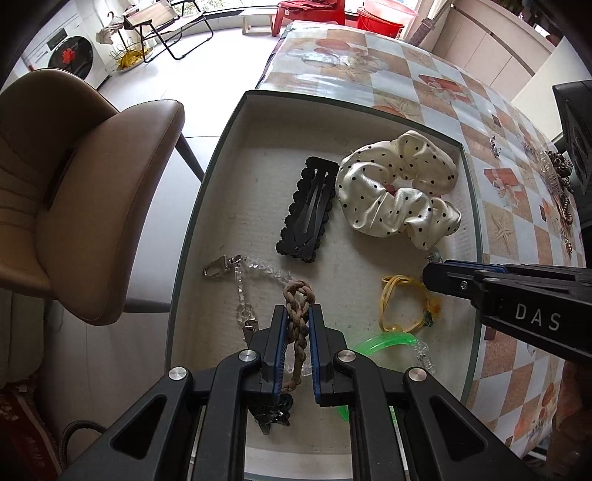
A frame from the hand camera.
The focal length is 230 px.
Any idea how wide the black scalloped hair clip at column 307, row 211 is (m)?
~0.028 m

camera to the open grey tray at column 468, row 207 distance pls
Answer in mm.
~155 mm

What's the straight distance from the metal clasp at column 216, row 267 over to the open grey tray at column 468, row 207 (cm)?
~21.1 cm

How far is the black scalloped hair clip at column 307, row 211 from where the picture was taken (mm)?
~161 mm

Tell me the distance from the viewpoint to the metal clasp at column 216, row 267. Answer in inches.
~6.0 in

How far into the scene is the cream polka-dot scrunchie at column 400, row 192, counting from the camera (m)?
~0.144 m

